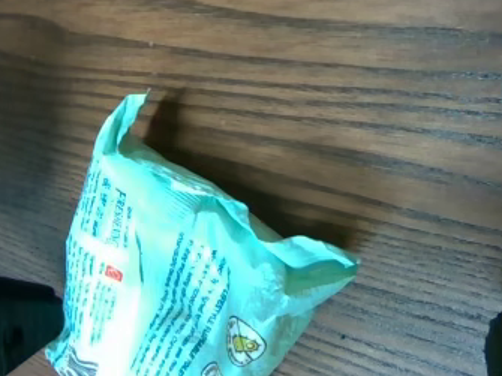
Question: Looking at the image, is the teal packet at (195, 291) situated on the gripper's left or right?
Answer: For the teal packet at (195, 291), it's left.

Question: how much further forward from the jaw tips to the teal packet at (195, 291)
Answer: About 0.025 m along the axis.

